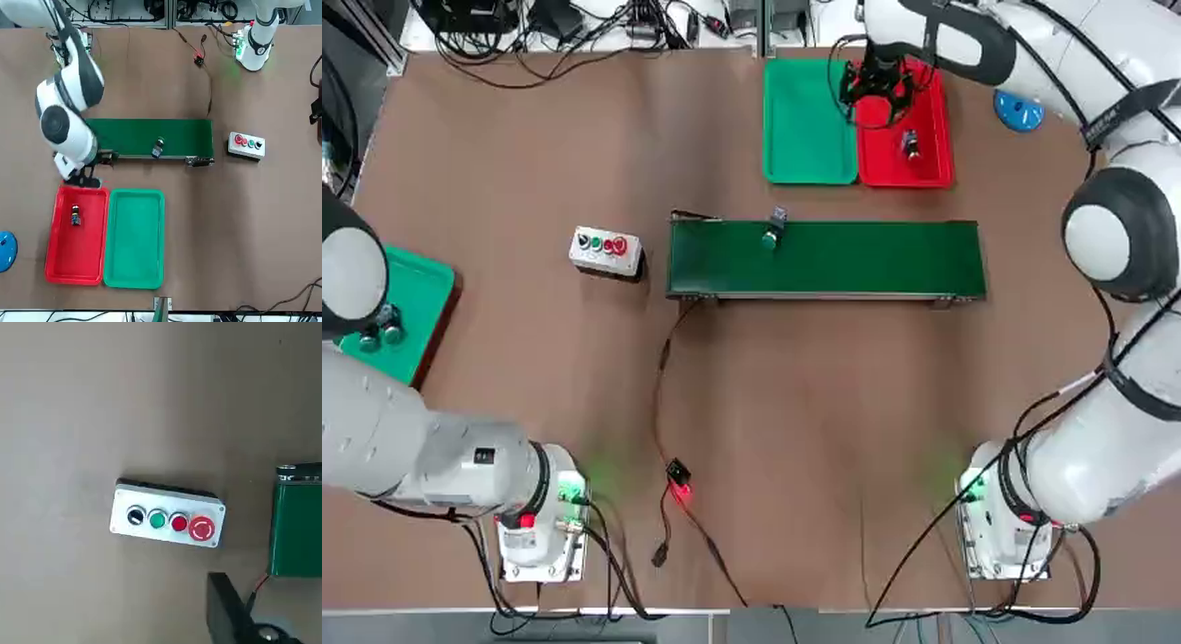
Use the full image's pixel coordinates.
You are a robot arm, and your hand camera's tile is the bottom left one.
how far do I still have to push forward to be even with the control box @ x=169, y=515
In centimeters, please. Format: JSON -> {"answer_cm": 39.4}
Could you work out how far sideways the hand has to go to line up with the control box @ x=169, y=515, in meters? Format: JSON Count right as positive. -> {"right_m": 0.074}
